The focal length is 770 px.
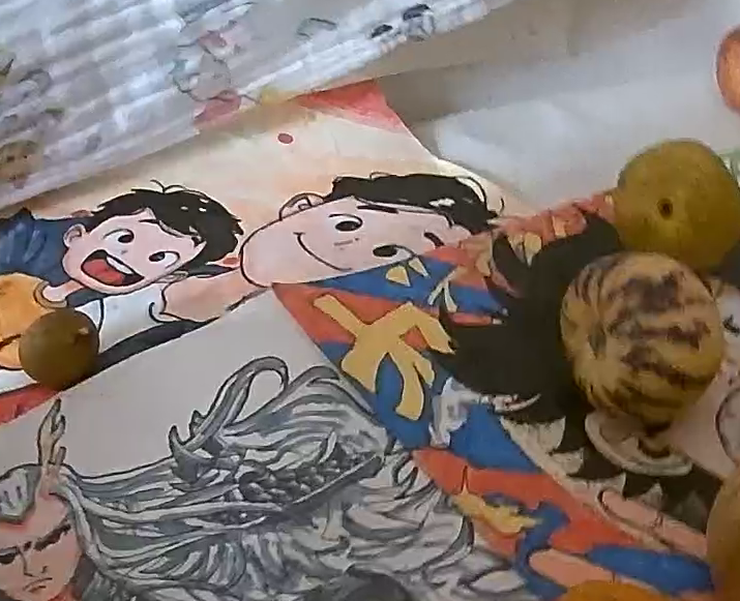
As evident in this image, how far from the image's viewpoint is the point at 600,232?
332 millimetres

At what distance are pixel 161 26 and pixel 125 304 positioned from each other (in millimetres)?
122

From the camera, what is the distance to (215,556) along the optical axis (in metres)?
0.194

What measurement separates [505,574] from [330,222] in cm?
19.3

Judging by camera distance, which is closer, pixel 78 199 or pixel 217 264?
pixel 217 264

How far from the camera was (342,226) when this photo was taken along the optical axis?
0.340 meters

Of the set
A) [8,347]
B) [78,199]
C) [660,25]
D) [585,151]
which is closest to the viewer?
[8,347]

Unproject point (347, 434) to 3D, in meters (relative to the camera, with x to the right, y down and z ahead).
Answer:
(-0.007, 0.040, 0.228)

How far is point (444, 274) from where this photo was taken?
0.992ft

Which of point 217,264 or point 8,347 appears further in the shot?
point 217,264

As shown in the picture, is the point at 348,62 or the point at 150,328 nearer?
the point at 150,328

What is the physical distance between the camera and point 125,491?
0.698ft

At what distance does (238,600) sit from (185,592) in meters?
0.014

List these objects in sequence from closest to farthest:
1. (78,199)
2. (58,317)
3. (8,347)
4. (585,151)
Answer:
(58,317) < (8,347) < (78,199) < (585,151)

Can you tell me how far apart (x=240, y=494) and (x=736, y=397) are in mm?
168

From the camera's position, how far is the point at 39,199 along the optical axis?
35.3 centimetres

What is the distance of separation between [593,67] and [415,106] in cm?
13.1

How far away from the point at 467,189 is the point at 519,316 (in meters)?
0.103

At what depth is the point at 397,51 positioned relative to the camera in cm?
40.0

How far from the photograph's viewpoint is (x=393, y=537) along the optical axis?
198mm

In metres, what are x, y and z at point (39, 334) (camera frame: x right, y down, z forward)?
(-0.113, 0.008, 0.251)

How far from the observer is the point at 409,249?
32.3 cm

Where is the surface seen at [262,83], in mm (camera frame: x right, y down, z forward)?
(-49, -105, 358)
